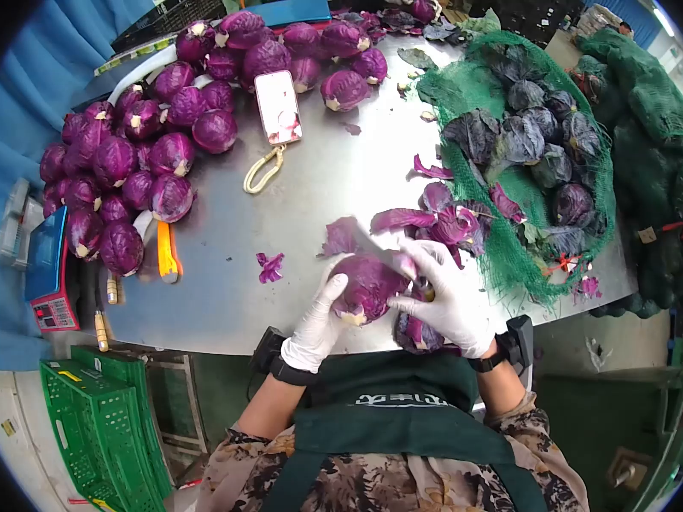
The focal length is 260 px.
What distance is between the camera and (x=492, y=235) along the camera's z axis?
1.401 feet

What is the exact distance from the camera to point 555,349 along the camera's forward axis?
3.512 ft

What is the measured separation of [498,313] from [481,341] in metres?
0.19

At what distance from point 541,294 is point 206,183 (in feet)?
2.27

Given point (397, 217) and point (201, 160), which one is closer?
point (397, 217)

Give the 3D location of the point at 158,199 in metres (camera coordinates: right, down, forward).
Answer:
(-0.329, -0.101, 0.378)

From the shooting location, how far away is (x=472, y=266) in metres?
0.45

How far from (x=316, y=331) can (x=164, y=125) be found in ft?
1.90

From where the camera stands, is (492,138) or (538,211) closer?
(492,138)

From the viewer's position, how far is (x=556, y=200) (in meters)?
0.44

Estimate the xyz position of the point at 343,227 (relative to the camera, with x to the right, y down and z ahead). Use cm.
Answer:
(0.3, -5.1, 45.6)

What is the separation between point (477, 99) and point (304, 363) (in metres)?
0.72

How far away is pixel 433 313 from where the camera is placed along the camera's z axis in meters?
0.28

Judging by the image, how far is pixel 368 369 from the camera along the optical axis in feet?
1.37

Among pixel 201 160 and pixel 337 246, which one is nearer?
pixel 337 246

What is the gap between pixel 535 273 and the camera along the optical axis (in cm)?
38.3

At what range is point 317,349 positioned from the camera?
31.4 cm

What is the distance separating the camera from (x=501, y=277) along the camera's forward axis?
405 millimetres

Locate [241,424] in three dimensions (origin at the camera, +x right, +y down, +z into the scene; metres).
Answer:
(-0.142, 0.233, 0.289)

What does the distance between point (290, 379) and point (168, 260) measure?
328 millimetres

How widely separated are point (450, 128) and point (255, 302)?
0.51m
